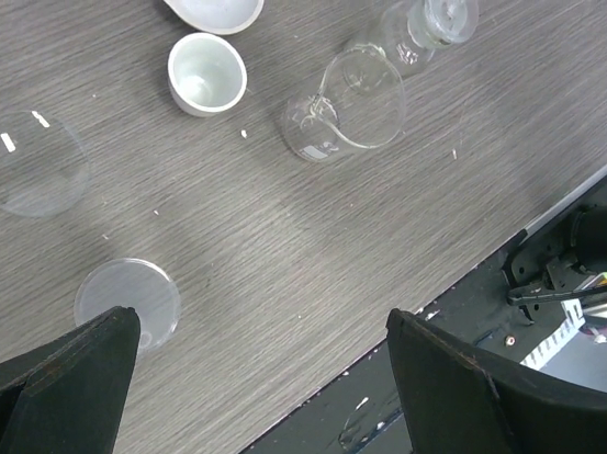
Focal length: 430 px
- Drag the white bowl @ (206, 68) horizontally toward the nearest side edge of the frame. Which of its sides is at the back, left or right?
- Right
- Which image half, left or right, should the arm drop a lid in so it is on the other side from the white bowl @ (206, 68)?
- Right
